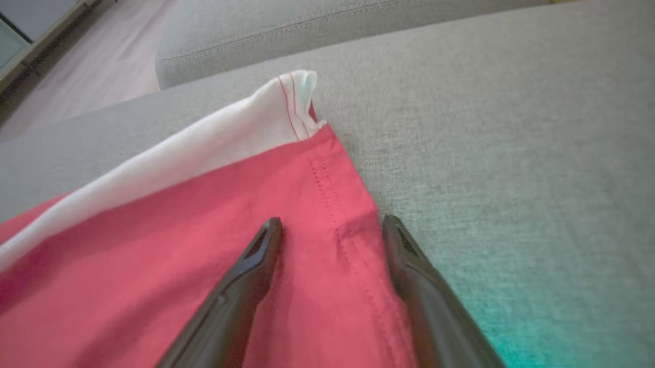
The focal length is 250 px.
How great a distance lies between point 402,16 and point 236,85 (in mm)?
209

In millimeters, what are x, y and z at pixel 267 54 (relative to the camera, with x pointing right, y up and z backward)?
(-78, 194, -323)

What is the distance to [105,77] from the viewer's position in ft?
4.485

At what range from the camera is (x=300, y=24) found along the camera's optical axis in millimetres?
303

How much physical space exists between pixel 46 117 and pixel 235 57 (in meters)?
1.866

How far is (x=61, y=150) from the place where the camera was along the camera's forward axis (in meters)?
0.224

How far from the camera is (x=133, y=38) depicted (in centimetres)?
142.3

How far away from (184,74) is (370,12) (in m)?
0.269

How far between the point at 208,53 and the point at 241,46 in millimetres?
54

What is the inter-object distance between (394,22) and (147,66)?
148.6 centimetres

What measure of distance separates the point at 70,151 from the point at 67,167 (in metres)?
0.028

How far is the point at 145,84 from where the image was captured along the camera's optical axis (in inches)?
45.69

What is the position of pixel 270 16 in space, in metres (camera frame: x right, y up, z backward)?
(-0.073, 0.241, -0.316)

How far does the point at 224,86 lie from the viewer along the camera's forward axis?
0.705 feet

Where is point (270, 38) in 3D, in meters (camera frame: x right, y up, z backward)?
(-0.072, 0.211, -0.315)

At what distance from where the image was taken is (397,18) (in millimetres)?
281

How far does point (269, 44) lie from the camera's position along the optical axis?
0.318 meters

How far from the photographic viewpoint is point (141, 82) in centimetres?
118.1
